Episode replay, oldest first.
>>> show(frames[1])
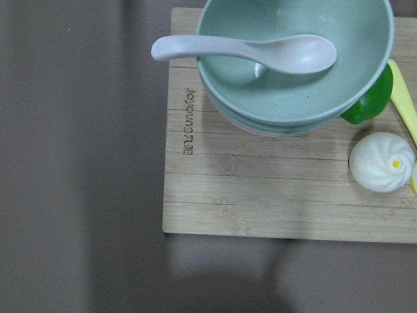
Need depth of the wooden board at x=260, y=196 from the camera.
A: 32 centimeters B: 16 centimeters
A
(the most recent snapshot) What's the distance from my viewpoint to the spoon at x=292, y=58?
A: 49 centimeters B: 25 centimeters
B
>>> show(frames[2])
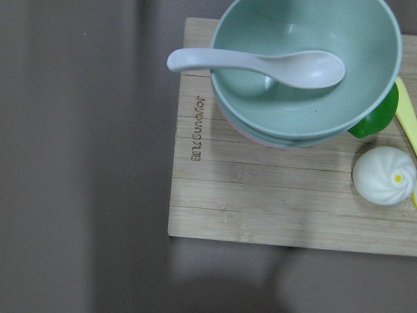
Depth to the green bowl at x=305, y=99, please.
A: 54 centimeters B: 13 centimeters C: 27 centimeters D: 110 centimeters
C
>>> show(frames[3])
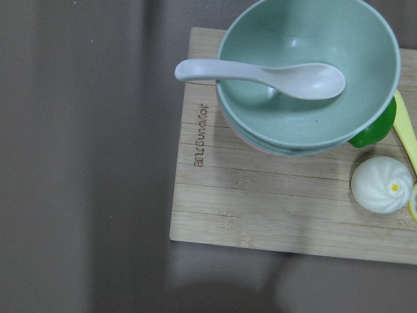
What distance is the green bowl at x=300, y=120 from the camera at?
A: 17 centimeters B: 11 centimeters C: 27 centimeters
C
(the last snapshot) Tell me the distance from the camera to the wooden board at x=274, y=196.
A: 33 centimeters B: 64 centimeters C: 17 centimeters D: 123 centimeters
A
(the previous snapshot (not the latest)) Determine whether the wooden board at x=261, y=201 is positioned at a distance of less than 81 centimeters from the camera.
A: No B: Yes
B
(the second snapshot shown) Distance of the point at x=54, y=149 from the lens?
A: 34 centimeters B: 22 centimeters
A
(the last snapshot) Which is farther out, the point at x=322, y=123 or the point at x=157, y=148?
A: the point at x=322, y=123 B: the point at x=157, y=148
B
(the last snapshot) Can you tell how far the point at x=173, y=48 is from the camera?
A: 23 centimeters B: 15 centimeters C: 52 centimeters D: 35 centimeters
D
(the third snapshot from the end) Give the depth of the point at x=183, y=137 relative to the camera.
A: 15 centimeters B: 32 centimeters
B
